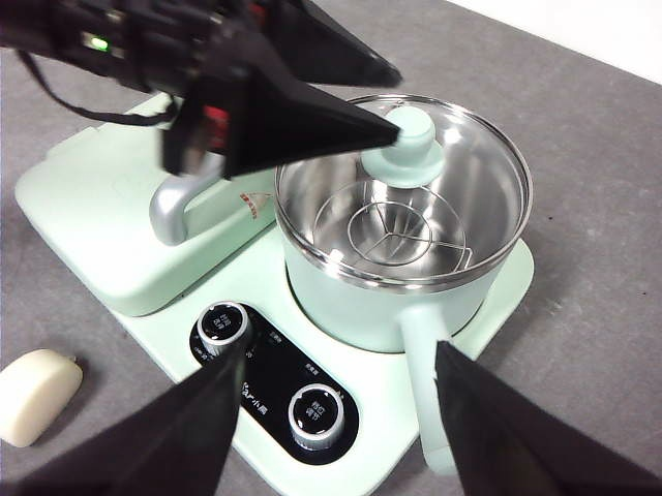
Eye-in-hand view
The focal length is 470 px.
In its own frame, the gripper should go toward the smooth cream-white block bun by 205 mm left and 131 mm down.
